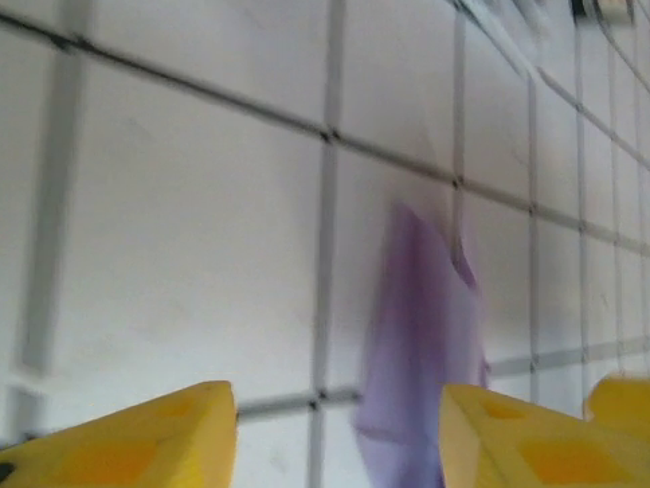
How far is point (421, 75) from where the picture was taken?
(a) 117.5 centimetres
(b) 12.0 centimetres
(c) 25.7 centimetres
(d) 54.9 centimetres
c
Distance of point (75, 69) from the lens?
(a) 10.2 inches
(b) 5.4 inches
b
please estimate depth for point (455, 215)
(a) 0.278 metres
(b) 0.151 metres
a
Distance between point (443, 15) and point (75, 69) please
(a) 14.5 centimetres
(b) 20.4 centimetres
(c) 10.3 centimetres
b
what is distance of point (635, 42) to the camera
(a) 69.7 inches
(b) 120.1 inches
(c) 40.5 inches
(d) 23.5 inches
d
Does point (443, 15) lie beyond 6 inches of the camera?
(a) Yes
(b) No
a
